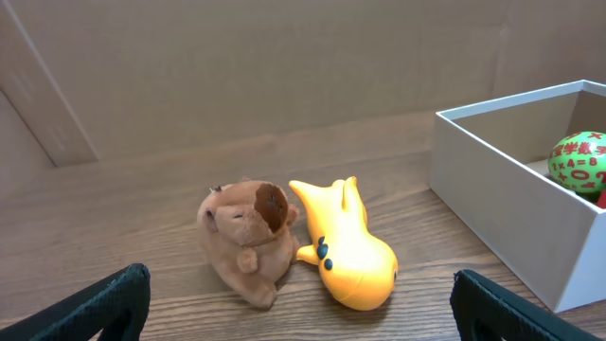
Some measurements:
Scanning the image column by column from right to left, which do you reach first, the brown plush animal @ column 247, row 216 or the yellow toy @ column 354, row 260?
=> the yellow toy
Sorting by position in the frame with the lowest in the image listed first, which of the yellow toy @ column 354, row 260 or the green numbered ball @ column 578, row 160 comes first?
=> the yellow toy
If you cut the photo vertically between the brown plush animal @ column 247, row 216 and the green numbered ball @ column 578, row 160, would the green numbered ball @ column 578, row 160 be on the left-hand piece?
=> no
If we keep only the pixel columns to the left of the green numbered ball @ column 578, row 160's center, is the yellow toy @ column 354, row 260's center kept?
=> yes
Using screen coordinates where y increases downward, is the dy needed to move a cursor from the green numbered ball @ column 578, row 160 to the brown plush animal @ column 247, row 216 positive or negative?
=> positive
